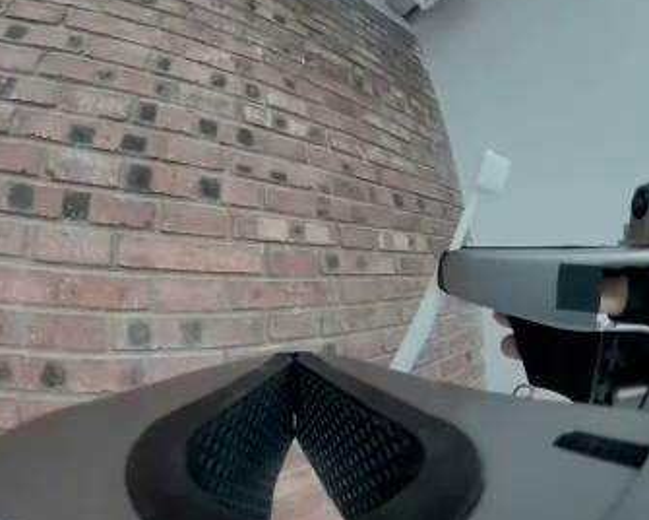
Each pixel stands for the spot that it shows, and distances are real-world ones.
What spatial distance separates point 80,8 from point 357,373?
70.1 centimetres

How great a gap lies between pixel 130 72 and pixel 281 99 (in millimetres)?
317

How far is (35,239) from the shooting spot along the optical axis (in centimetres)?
28.1

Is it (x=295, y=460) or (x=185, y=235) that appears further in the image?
(x=295, y=460)

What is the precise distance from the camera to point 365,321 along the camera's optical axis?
2.068 ft

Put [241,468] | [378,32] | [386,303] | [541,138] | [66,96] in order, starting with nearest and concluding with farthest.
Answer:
[241,468] → [66,96] → [386,303] → [541,138] → [378,32]

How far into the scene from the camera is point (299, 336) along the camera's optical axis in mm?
524

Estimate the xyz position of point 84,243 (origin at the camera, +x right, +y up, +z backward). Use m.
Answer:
(-0.325, 0.013, -0.323)

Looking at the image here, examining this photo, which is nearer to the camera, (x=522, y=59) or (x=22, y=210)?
(x=22, y=210)

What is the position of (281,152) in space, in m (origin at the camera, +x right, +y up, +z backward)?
(-0.084, 0.216, -0.557)

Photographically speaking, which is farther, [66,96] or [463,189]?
[463,189]

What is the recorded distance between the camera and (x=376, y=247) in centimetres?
69.1

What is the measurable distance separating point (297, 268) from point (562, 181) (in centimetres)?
92.0

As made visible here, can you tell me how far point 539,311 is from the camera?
113 millimetres

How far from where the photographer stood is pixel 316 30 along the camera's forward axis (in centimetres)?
70.4

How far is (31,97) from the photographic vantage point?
270 mm

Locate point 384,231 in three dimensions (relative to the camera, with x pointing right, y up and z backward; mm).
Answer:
(149, 68, -718)

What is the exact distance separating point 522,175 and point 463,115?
1.124 ft

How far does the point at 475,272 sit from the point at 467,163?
109.6 cm

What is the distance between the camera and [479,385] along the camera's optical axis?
3.032 ft

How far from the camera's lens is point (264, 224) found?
508 millimetres

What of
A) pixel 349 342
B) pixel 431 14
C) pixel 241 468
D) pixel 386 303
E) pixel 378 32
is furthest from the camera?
pixel 431 14

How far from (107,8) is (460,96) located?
1226 mm
